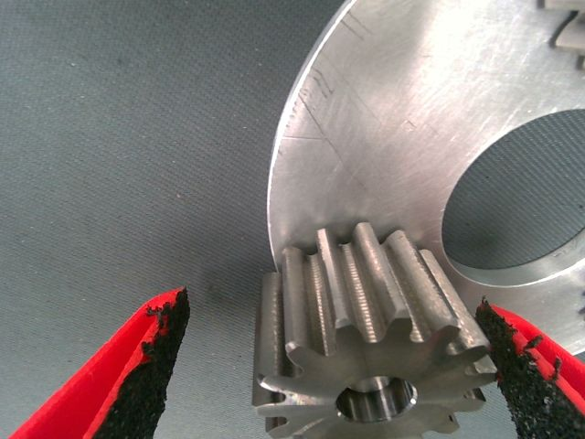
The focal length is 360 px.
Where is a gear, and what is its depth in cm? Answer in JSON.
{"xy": [372, 349], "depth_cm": 6.8}
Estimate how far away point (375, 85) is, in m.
0.07
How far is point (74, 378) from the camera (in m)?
0.06
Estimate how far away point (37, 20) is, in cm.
6.9
